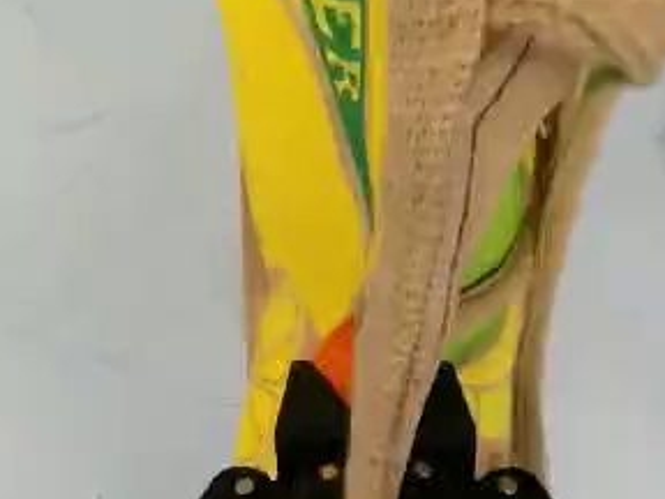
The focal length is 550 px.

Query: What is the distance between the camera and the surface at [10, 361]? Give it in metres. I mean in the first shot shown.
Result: 0.727
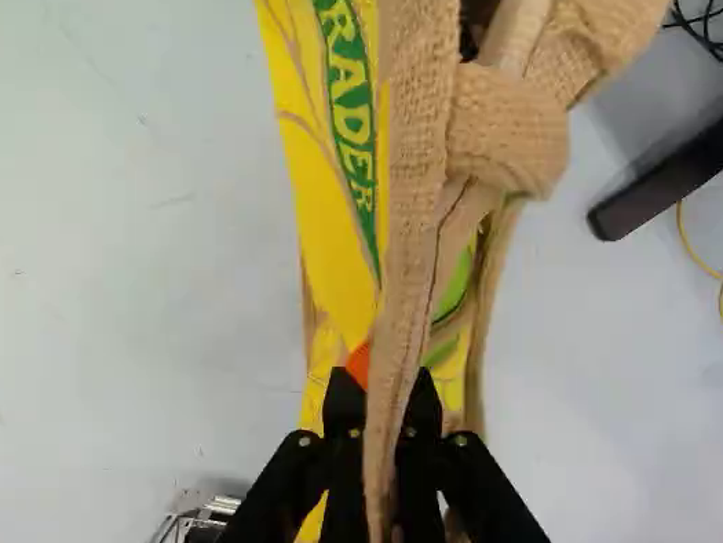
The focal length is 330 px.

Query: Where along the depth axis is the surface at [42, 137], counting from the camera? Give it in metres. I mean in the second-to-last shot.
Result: 0.683
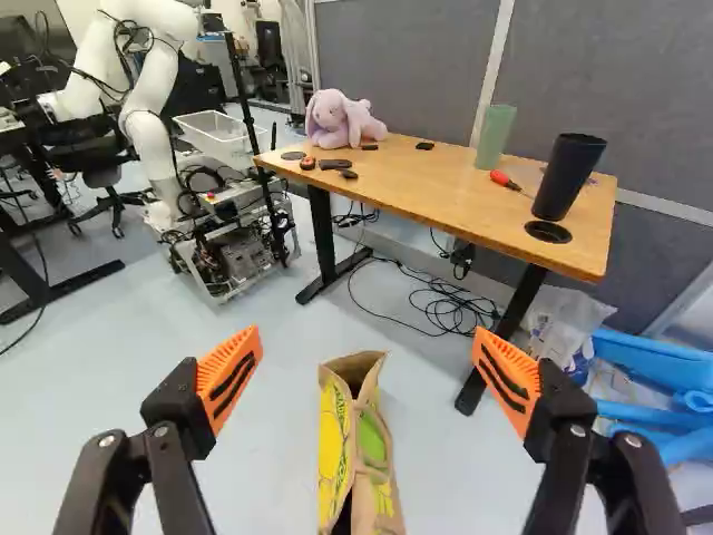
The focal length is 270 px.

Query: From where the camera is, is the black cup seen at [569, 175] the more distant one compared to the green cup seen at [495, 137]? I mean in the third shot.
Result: no
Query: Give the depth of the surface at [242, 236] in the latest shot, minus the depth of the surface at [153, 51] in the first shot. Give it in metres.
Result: 0.647
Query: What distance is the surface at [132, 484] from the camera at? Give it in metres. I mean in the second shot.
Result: 0.658
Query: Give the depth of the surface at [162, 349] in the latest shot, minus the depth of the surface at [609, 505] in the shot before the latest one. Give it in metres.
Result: 0.511
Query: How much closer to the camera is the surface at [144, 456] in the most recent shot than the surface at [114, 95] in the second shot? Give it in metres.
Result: 0.477
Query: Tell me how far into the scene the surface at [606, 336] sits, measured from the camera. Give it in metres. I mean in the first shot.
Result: 0.688
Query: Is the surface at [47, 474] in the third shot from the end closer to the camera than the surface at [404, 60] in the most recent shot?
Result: yes
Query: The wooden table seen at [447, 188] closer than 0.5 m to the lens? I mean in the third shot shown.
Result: no
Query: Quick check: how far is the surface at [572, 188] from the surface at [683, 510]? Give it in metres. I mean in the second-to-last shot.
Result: 0.778
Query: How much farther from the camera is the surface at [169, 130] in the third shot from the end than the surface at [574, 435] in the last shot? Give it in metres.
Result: 0.573
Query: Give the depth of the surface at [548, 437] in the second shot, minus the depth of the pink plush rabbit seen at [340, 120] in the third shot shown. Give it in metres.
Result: -0.323
